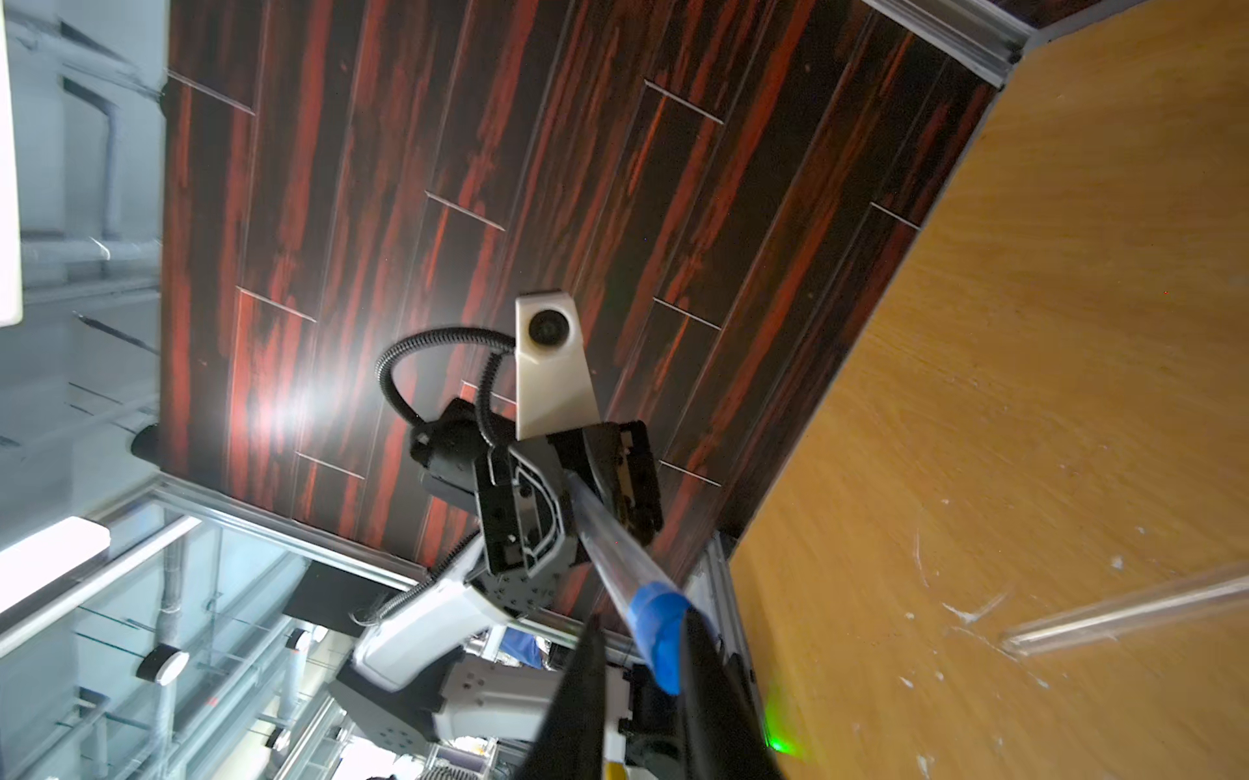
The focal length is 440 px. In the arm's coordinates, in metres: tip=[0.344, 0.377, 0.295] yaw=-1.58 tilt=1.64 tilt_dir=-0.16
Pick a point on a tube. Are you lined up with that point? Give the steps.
Tube: at (665, 602)
Going straight down, the gripper lands at: (647, 640)
Error right in the image ≈ 0.007 m
Error up in the image ≈ 0.005 m
Image right, in the arm's axes = (cos(yaw), sin(yaw)) = (cos(-1.58), sin(-1.58)) = (-0.009, -1.000)
Image up, in the arm's axes = (-sin(yaw), cos(yaw)) = (1.000, -0.009)
Move = error right × image right + error up × image up = 0.007 × (-0.009, -1.000) + 0.005 × (1.000, -0.009) = (0.005, -0.007) m
Goal = tip + move = (0.344, 0.377) + (0.005, -0.007) = (0.349, 0.370) m
Distance to move = √(0.005² + (-0.007)²) = 0.009 m
Lined up (within 0.02 m)? 0.009 < 0.02, so yes
